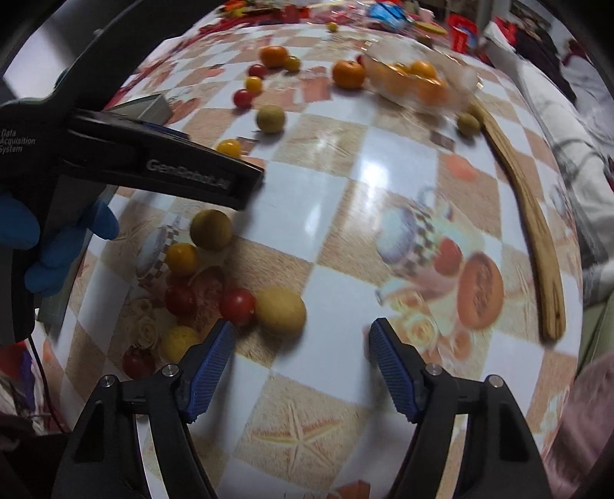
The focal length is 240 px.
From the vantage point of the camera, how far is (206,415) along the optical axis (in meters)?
0.115

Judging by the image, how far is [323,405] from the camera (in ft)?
0.365

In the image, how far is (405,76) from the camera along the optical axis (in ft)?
0.433

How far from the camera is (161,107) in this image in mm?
198

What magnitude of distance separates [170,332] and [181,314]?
13 millimetres

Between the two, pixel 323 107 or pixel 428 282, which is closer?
pixel 428 282

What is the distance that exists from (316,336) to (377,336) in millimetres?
34

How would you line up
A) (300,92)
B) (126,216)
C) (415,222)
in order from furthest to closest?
1. (300,92)
2. (126,216)
3. (415,222)

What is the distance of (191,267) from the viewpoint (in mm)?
137

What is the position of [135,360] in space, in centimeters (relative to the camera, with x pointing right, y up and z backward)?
(-10.5, -6.2, -11.3)

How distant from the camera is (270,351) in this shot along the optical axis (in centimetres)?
12.5

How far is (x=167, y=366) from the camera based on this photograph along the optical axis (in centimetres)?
7.3

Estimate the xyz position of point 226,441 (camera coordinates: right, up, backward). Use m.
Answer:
(-0.045, -0.109, -0.108)

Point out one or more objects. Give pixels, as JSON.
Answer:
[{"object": "glass bowl", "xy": [464, 82]}]

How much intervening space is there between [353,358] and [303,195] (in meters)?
0.107

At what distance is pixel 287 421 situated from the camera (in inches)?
4.33

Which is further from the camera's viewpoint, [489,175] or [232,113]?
[232,113]

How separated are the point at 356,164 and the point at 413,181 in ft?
0.144
